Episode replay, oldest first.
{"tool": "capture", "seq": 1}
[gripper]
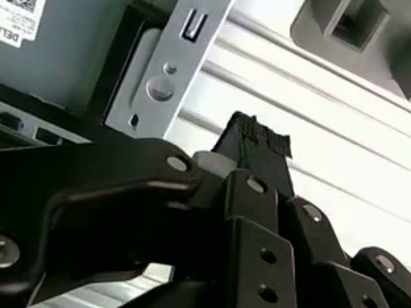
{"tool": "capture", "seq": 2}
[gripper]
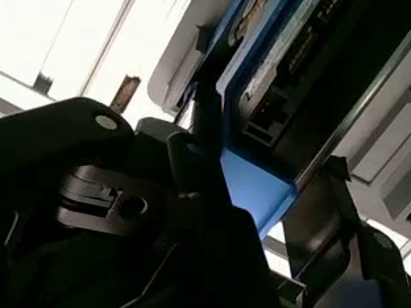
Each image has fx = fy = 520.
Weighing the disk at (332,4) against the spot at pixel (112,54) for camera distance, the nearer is the disk at (332,4).
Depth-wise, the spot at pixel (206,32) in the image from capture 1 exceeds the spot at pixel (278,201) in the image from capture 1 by 53 millimetres.
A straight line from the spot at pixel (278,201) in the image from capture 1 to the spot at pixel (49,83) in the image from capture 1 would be 120 millimetres long.
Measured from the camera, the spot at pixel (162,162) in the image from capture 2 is 114 millimetres away.
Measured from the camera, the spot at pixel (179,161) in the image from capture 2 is 108 millimetres away.
